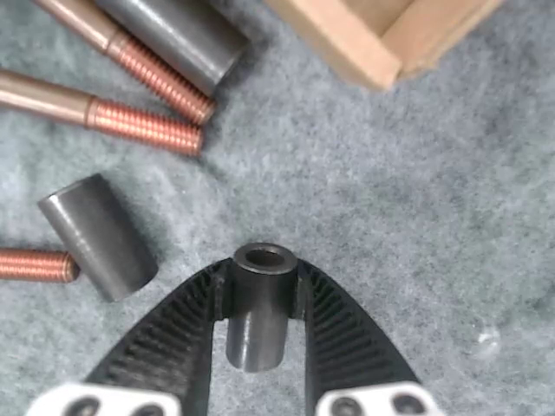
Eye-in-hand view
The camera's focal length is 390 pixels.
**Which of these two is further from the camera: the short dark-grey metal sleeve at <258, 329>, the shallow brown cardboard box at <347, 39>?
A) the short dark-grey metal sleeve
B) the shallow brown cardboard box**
A) the short dark-grey metal sleeve

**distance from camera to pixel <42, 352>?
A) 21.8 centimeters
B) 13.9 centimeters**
B) 13.9 centimeters

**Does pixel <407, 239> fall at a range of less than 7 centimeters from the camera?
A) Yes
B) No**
B) No

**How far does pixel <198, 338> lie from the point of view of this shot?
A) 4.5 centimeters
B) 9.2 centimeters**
B) 9.2 centimeters

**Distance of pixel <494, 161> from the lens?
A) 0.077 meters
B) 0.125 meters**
B) 0.125 meters

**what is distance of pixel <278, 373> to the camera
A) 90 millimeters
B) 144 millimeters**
B) 144 millimeters

